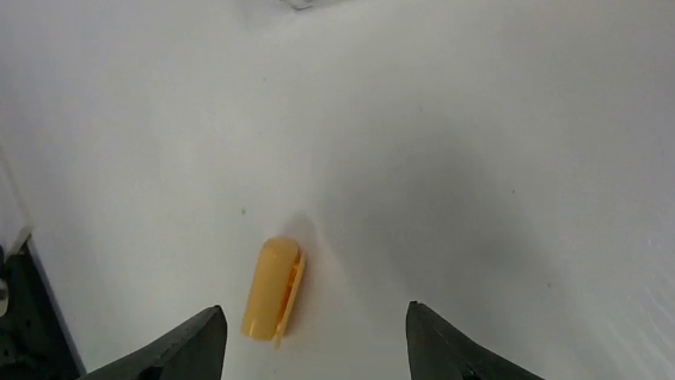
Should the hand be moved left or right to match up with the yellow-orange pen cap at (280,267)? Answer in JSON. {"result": "left"}
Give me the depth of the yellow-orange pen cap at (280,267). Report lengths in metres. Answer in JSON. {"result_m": 0.186}
